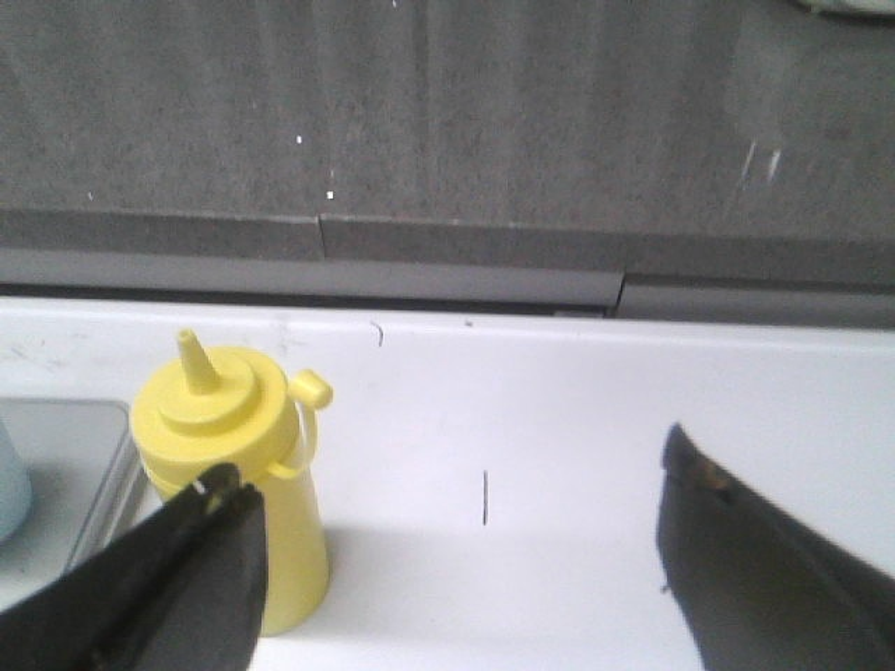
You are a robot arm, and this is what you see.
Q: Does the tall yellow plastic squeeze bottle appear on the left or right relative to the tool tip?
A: Left
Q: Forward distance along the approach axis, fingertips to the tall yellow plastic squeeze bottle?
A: 0.131 m
